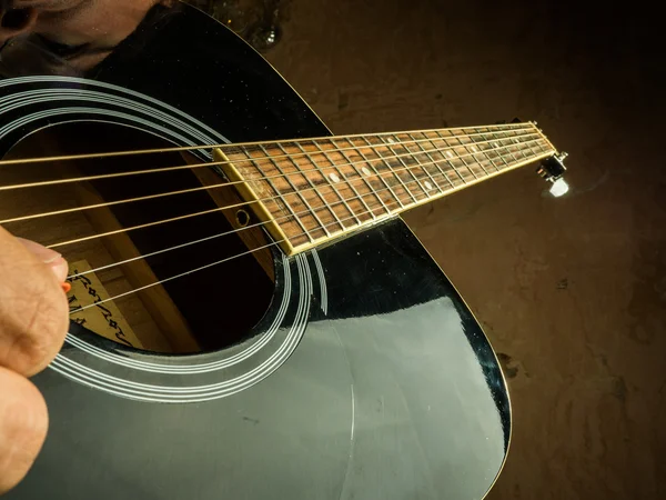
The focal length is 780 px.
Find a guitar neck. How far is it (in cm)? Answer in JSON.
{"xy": [367, 176], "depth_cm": 49.9}
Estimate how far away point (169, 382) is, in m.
0.361
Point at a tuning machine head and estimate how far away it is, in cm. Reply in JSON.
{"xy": [554, 173], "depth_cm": 73.0}
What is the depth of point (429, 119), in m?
0.844
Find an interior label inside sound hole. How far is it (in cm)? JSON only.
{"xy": [99, 312], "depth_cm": 45.2}
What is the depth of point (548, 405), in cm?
78.0
